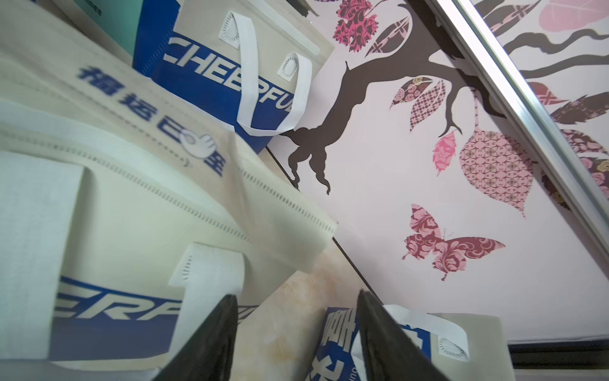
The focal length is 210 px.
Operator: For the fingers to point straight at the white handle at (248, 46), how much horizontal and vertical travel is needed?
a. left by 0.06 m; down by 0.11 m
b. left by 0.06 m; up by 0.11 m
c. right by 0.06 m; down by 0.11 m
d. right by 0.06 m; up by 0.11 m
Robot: b. left by 0.06 m; up by 0.11 m
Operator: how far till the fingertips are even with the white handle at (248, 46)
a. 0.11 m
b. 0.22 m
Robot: b. 0.22 m
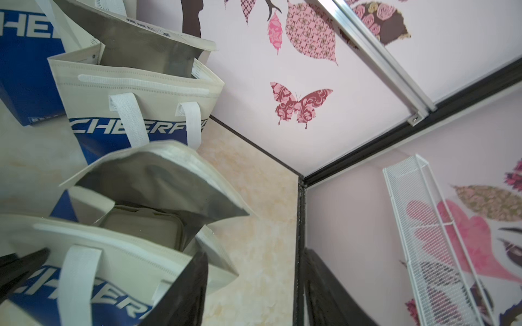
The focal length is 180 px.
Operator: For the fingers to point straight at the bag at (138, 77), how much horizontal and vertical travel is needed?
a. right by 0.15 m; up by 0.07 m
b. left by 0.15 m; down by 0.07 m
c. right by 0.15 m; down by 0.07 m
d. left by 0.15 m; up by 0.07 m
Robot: d. left by 0.15 m; up by 0.07 m
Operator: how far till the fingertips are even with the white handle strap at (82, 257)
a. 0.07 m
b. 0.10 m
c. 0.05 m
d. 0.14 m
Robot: c. 0.05 m
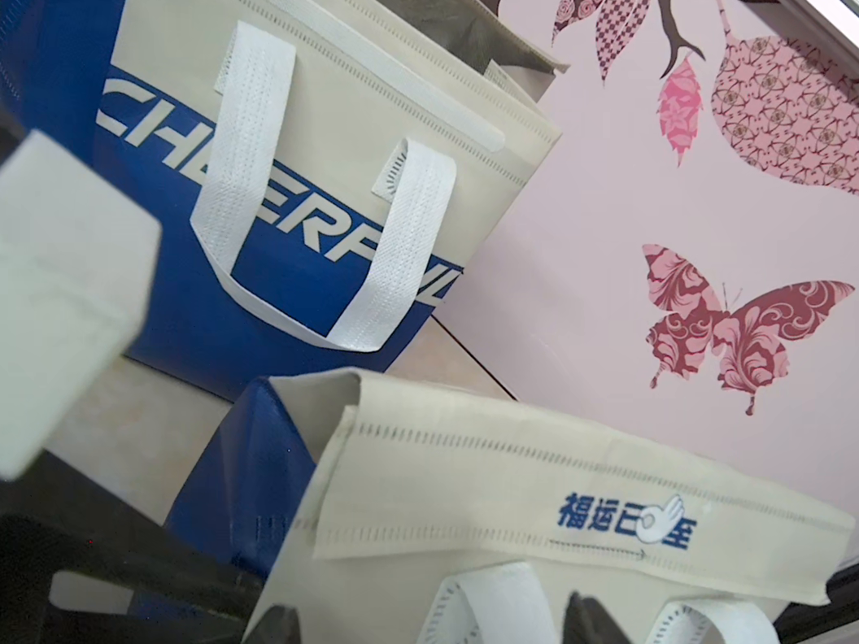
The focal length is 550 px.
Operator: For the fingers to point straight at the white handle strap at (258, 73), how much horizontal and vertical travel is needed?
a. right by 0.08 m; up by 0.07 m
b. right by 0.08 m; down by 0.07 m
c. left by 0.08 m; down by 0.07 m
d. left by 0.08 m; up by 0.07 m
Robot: d. left by 0.08 m; up by 0.07 m
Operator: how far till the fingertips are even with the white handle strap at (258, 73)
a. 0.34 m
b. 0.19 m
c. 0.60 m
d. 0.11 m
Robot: b. 0.19 m
